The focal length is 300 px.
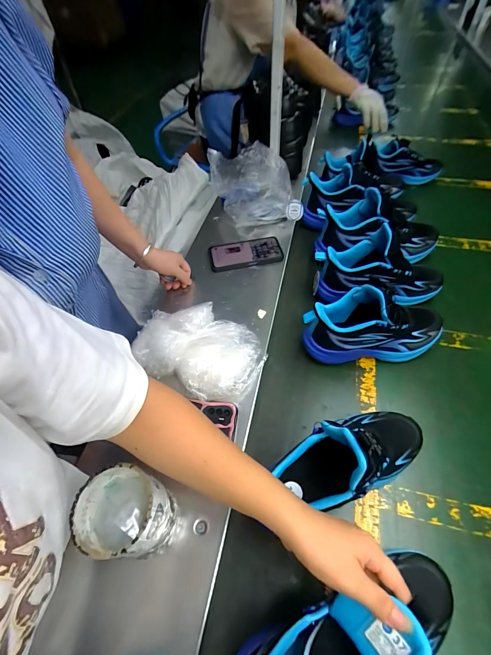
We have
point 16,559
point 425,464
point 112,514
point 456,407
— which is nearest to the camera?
point 16,559

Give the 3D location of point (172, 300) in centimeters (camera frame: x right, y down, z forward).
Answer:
(-15.6, -5.8, 65.2)

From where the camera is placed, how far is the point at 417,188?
0.912m

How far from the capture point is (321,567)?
0.250 metres

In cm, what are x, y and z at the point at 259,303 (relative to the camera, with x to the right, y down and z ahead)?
(2.9, -4.8, 61.0)

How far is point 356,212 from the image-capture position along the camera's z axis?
68.0 centimetres

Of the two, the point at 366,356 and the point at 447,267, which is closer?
the point at 366,356

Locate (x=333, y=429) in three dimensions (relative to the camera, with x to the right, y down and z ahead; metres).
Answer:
(0.100, 0.115, 0.342)

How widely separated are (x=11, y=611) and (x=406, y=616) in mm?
288

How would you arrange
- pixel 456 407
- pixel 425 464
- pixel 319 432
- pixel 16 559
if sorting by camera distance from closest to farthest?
pixel 16 559
pixel 319 432
pixel 425 464
pixel 456 407

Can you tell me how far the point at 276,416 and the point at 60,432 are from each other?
32.7 cm

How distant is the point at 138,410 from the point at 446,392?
501 mm

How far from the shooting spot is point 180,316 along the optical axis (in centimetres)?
55.5

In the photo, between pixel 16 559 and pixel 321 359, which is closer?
pixel 16 559

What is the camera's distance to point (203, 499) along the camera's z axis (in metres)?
0.482

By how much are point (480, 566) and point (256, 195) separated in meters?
0.773

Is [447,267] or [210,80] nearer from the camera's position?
[447,267]

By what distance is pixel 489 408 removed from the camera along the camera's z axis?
0.499 metres

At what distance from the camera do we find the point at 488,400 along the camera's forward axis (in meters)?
0.510

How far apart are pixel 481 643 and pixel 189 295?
2.140 ft

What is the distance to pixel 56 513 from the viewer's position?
253 millimetres

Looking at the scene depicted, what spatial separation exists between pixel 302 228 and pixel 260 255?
0.174 metres

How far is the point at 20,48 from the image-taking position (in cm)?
29.2
